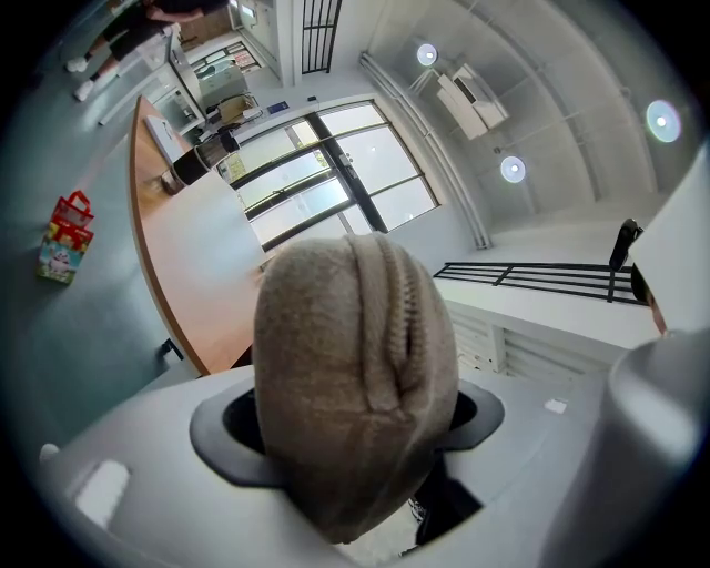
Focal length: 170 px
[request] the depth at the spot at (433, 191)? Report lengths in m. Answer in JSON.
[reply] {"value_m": 3.606}
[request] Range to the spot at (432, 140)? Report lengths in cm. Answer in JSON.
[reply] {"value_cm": 292.9}
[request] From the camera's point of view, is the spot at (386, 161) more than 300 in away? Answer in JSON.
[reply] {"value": false}
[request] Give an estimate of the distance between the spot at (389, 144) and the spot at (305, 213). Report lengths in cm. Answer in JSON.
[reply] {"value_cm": 267.6}
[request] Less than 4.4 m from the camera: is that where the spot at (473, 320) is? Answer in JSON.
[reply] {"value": true}
